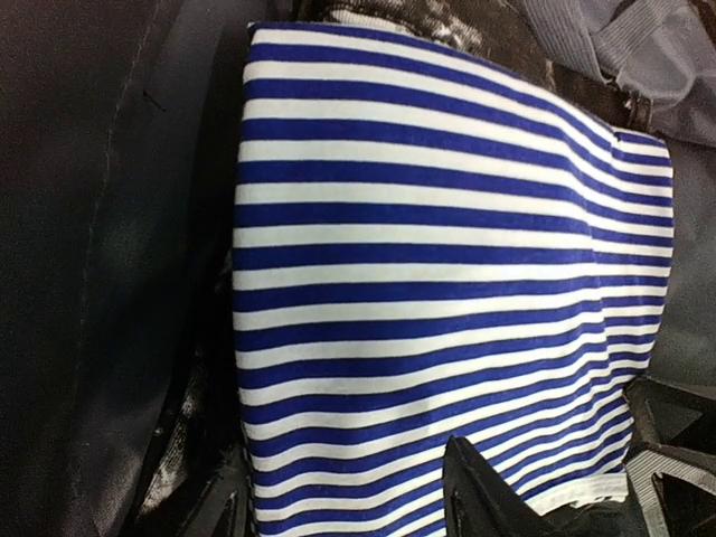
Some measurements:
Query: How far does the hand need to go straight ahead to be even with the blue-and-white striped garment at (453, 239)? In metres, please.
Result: 0.027 m ahead.
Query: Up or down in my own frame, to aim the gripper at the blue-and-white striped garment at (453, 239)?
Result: To aim directly at the blue-and-white striped garment at (453, 239), the end effector must shift, in its own frame, up.
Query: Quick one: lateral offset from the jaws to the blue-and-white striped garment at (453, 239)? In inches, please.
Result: For the blue-and-white striped garment at (453, 239): 1.1 in right.
